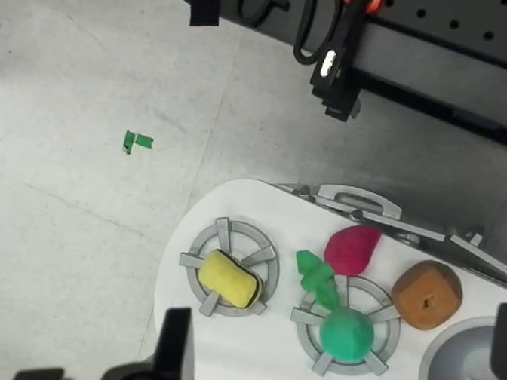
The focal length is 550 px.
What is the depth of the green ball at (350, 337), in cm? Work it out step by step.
Physical size ≈ 6.8 cm
Edges: (325, 318), (368, 351)
Apparent size = sqrt((368 - 325)^2 + (351 - 318)^2) = 54 px
Distance = focal length * physical size / apparent size = 550 * 6.8 / 54 = 69.3 cm
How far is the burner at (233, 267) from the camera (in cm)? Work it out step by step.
Physical size ≈ 13.7 cm
Edges: (190, 286), (275, 250)
Apparent size = sqrt((275 - 190)^2 + (286 - 250)^2) = 92 px
Distance = focal length * physical size / apparent size = 550 * 13.7 / 92 = 81.9 cm
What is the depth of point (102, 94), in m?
1.357
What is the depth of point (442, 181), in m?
1.145
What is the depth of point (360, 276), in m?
0.731
